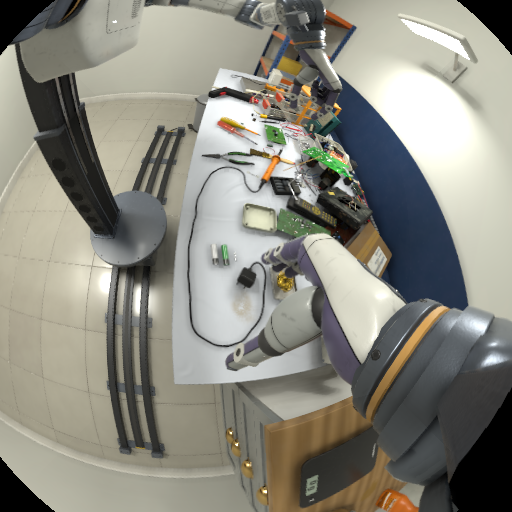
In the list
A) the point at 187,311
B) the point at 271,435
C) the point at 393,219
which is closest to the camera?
the point at 271,435

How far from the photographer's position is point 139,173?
1224 mm

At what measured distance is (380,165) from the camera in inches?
26.74

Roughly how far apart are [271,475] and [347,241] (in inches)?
25.99

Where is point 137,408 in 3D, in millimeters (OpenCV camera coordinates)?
(-690, 887, 746)

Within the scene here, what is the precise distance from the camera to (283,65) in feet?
3.712

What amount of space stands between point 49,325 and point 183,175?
4.878ft

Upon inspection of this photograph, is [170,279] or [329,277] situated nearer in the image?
[329,277]

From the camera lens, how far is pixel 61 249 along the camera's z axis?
0.873 meters

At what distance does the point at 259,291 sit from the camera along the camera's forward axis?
0.457m

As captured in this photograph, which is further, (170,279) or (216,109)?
(170,279)

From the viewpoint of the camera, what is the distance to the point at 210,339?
1.252 feet

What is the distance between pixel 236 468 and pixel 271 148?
1.361 m

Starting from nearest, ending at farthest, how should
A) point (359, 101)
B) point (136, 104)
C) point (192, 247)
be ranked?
1. point (192, 247)
2. point (359, 101)
3. point (136, 104)

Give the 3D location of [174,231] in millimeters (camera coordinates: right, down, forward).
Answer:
(-539, -162, 1215)

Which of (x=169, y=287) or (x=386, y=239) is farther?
(x=169, y=287)

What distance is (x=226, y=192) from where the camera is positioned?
0.526m

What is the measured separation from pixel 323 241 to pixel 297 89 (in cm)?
35.1

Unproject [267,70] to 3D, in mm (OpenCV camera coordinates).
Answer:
(91, -1471, 1059)

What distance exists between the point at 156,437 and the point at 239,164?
1.443m

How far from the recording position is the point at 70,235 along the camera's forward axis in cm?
92.8

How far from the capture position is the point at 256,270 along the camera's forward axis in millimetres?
473

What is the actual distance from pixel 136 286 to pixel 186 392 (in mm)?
693
